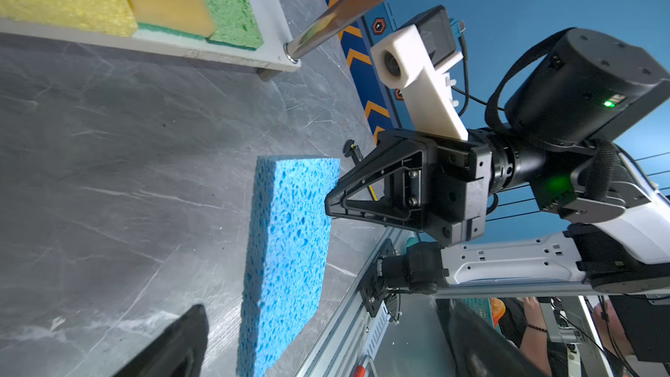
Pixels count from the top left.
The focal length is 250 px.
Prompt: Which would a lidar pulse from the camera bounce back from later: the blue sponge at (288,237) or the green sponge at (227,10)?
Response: the green sponge

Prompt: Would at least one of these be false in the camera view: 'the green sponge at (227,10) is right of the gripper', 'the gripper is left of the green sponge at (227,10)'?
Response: yes

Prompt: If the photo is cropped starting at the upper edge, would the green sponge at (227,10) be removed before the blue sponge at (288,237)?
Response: yes

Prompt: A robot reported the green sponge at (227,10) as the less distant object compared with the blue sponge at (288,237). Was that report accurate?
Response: no

